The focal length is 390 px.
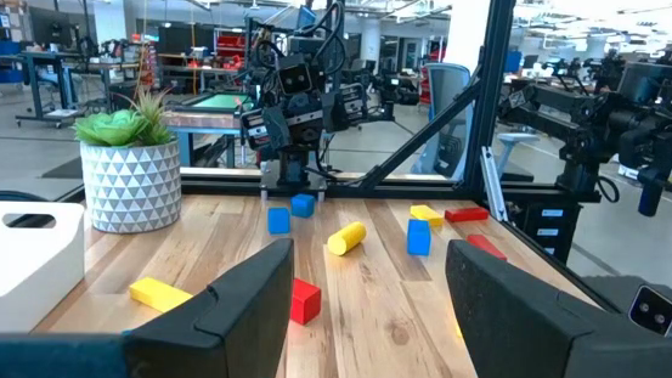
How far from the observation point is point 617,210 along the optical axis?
139.70 inches

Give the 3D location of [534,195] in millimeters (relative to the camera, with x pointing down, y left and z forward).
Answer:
(13, -412, 810)

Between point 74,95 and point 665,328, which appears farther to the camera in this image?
point 74,95

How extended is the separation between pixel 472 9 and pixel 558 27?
1462 millimetres

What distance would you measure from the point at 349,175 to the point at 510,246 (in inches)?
13.67

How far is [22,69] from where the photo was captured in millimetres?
4908

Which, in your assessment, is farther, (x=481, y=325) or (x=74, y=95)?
(x=74, y=95)

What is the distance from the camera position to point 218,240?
0.575 metres

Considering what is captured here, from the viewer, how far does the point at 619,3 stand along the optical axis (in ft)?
14.113

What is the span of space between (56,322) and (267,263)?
40.7 centimetres

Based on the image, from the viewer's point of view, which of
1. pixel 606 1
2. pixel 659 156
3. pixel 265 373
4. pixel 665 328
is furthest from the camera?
pixel 606 1

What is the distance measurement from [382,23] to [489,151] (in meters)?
4.046

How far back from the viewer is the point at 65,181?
3.216 m

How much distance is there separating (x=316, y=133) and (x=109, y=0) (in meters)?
5.042

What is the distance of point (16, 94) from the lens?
17.583 feet

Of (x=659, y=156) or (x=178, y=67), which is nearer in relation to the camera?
(x=659, y=156)

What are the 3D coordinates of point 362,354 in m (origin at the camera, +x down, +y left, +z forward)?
(0.154, -0.025, 0.366)

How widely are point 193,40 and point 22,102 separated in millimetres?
2813

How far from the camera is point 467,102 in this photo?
29.12 inches

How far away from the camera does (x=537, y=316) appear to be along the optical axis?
0.068 metres

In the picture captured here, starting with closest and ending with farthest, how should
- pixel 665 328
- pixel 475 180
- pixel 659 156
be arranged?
pixel 665 328 → pixel 659 156 → pixel 475 180

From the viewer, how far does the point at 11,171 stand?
333.5cm

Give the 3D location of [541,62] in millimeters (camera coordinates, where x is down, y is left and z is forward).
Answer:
(-1503, -2444, 4624)
